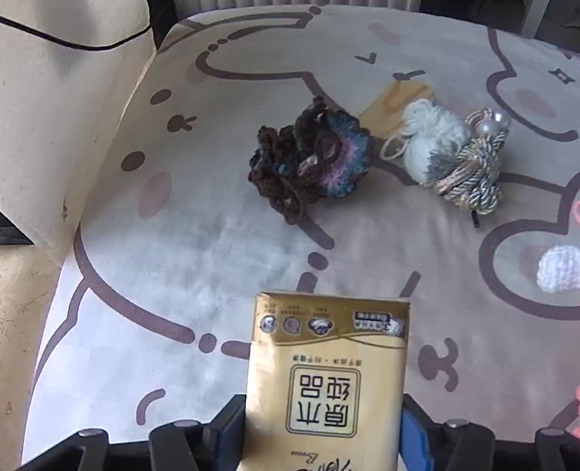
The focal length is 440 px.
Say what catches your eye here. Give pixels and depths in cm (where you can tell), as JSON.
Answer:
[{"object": "gold tissue pack", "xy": [324, 397], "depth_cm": 12.8}, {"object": "cushion", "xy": [219, 240], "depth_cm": 32.5}, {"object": "dark yarn flower", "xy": [309, 158], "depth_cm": 30.5}, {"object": "rope tassel", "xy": [469, 170]}]

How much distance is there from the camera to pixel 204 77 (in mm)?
434

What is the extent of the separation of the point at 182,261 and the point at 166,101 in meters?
0.194

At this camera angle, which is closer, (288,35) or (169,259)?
(169,259)

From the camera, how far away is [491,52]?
44.4 centimetres

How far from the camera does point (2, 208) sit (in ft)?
0.891

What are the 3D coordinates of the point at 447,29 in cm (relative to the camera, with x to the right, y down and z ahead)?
(18.0, -25.4, 45.6)

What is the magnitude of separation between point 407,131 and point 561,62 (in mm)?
311

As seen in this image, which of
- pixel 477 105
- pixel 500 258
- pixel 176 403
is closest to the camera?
pixel 176 403

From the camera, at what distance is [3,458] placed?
29.1 centimetres

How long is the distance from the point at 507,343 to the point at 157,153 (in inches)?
13.01

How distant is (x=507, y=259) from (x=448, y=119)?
0.385ft

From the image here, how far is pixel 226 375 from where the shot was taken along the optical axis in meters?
0.270

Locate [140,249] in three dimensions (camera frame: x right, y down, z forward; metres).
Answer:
(-0.117, 0.008, 0.328)

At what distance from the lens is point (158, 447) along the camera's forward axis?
85mm

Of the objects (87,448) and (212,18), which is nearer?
(87,448)

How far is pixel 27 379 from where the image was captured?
0.331 m

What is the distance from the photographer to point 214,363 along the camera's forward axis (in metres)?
0.275
